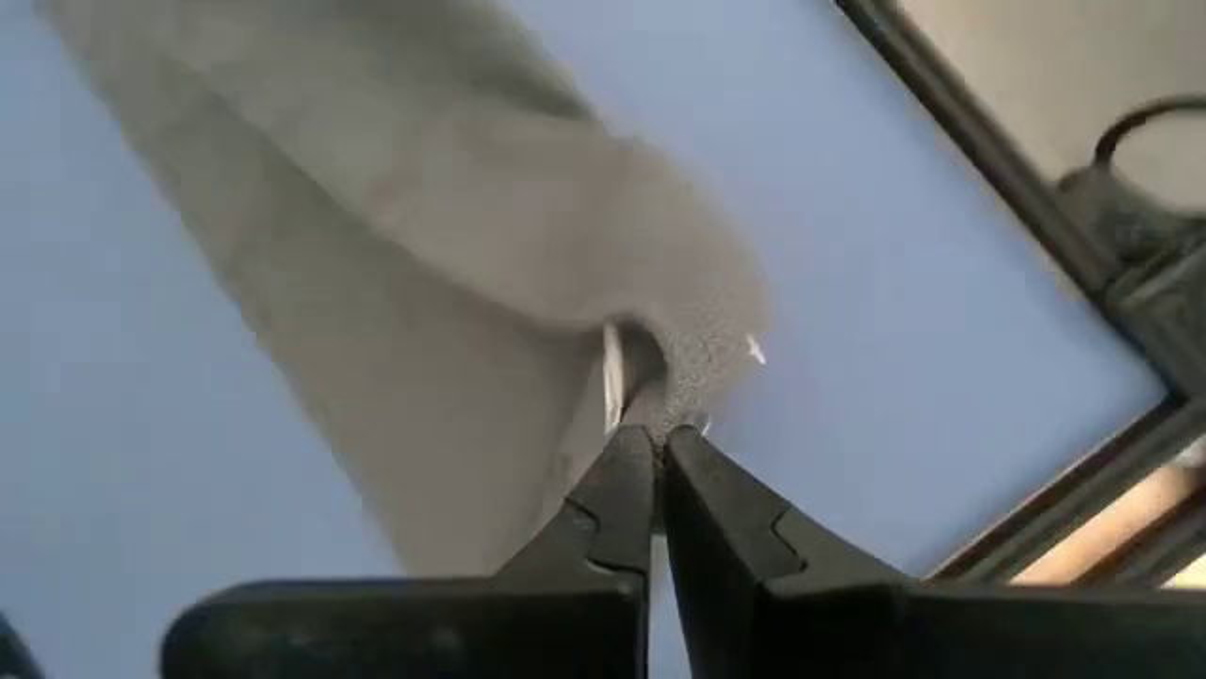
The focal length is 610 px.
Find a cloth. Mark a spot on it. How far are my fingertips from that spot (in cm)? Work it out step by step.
Where the fingertips would meet: at (661, 446), depth ≈ 10.9 cm
Cloth: at (434, 225), depth ≈ 39.0 cm
Ahead = object depth − fingertip depth = 39.0 − 10.9 = 28.1 cm
Right of the fingertips ≈ -11.7 cm
Down from the fingertips ≈ -9.3 cm
Straight-line distance = √(ahead² + right² + down²) = √(28.1² + (-11.7)² + (-9.3)²) = 31.8 cm
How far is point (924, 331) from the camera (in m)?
0.404
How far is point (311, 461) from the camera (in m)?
0.415
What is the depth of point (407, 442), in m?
0.400
